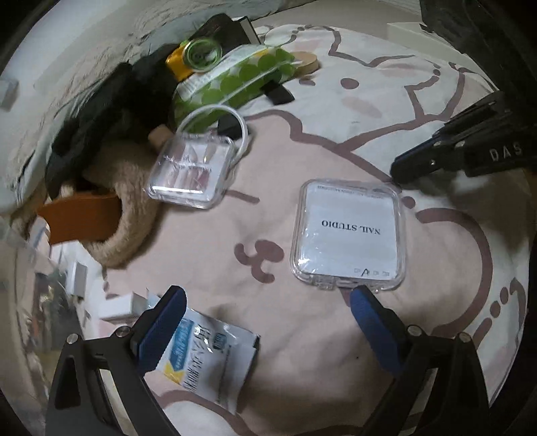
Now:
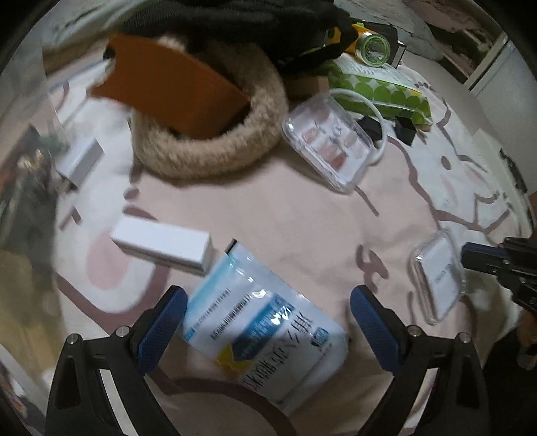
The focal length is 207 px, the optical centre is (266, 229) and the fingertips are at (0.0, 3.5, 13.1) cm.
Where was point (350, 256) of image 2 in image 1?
[232, 258]
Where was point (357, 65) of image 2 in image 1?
[196, 82]
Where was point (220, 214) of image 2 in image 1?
[144, 274]
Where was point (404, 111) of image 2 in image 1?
[266, 76]
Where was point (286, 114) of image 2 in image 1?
[150, 177]
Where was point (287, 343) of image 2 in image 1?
[197, 351]
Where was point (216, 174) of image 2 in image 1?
[136, 248]
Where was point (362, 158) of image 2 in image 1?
[223, 162]
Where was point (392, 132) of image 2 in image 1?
[265, 104]
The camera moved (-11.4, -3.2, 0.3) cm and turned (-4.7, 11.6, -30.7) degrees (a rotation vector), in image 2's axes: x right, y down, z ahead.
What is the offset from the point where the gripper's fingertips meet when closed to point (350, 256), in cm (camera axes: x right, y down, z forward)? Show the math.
Match in image 1: (232, 258)
Lens distortion: small
With the camera's turn undone = (232, 258) rotated by (4.7, -11.6, 30.7) degrees = (183, 209)
Disparity in x = 183 - 350 = -167 px
Pixels from centre = 183 - 266 = -83 px
Depth = (focal length × move right - pixels from centre × move ahead) / disparity = (207 × (-11.4) - (-83) × 0.3) / (-167) = (-2359.8 - (-24.9)) / (-167) = -2334.9 / (-167) = 14.0 cm
Right of the camera ≈ 6.1 cm
Down from the camera ≈ 1.9 cm
Offset = (right, down, depth) - fingertips = (6.1, 1.9, 14.0) - (0.0, 3.5, 13.1) = (6.1, -1.6, 0.9) cm
Between the fingers? no
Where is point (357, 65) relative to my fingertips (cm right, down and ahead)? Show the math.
Match in image 1: (196, 82)
Lens distortion: too large to triangulate
Estimated depth ≈ 16.0 cm
Right of the camera ≈ 10.3 cm
Down from the camera ≈ -18.5 cm
Offset = (right, down, depth) - fingertips = (10.3, -18.5, 16.0) - (0.0, 3.5, 13.1) = (10.3, -22.0, 2.9) cm
Between the fingers? no
